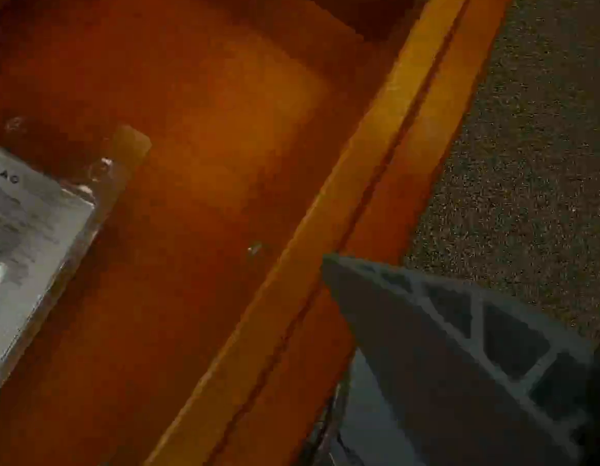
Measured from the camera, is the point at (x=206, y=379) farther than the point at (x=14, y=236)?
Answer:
no
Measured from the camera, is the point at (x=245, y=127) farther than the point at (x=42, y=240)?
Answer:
yes
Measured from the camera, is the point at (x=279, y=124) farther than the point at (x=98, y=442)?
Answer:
yes
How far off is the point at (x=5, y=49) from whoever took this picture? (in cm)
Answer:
21.1
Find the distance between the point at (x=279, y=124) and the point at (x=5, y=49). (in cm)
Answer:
14.7
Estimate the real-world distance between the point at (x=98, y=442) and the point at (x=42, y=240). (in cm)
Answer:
8.4
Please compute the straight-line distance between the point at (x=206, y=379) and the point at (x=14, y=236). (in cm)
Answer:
10.1
